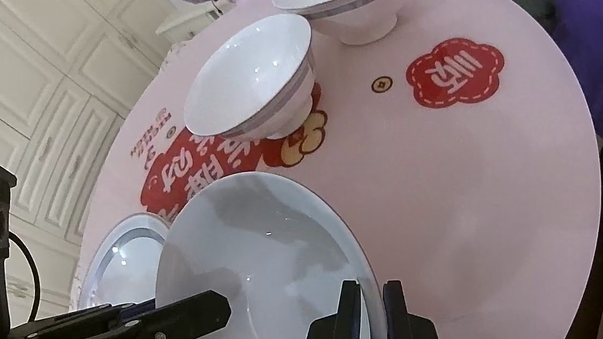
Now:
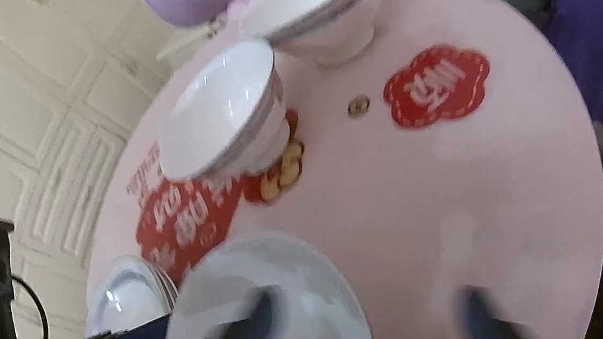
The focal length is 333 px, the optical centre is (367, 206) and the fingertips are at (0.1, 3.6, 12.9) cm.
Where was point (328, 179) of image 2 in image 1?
[350, 147]
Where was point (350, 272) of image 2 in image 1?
[362, 236]
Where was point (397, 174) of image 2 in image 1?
[417, 146]
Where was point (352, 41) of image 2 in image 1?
[377, 26]
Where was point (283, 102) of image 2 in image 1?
[314, 73]
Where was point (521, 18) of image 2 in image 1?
[534, 22]
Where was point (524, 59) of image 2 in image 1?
[536, 59]
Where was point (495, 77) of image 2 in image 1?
[509, 71]
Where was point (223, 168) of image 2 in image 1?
[249, 130]
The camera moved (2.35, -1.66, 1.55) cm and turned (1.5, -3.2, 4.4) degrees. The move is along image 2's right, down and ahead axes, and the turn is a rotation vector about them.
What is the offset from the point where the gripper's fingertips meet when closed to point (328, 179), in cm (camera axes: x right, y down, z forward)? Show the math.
In image 1: (350, 147)
Lens distortion: small
With the camera's turn undone = (350, 147) rotated by (-1.5, 3.2, -4.4) degrees = (365, 157)
Disparity in x = 365 - 328 = 37 px
Pixels from centre = 365 - 367 = -2 px
Depth = (focal length * move right - pixels from centre * move ahead) / disparity = (333 * 2.35 - (-2) * 1.55) / 37 = (782.55 - (-3.1)) / 37 = 785.65 / 37 = 21.2 cm
Right of the camera = (x - centre x) * depth / focal length = (328 - 367) * 21.2 / 333 = -2.5 cm
Down from the camera = (y - centre y) * depth / focal length = (179 - 206) * 21.2 / 333 = -1.7 cm
Offset = (right, down, depth) - fingertips = (-2.5, -1.7, 21.2) - (0.1, 3.6, 12.9) = (-2.6, -5.3, 8.3) cm
Between the fingers? no
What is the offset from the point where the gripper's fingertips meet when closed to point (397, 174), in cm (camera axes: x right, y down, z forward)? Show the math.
In image 1: (417, 146)
Lens distortion: small
With the camera's turn undone = (417, 146) rotated by (-1.5, 3.2, -4.4) degrees = (431, 150)
Disparity in x = 431 - 397 = 34 px
Pixels from centre = 431 - 367 = 64 px
Depth = (focal length * move right - pixels from centre * move ahead) / disparity = (333 * 2.35 - 64 * 1.55) / 34 = (782.55 - 99.2) / 34 = 683.35 / 34 = 20.1 cm
Right of the camera = (x - centre x) * depth / focal length = (397 - 367) * 20.1 / 333 = 1.8 cm
Down from the camera = (y - centre y) * depth / focal length = (174 - 206) * 20.1 / 333 = -1.9 cm
Offset = (right, down, depth) - fingertips = (1.8, -1.9, 20.1) - (0.1, 3.6, 12.9) = (1.7, -5.5, 7.2) cm
Between the fingers? no
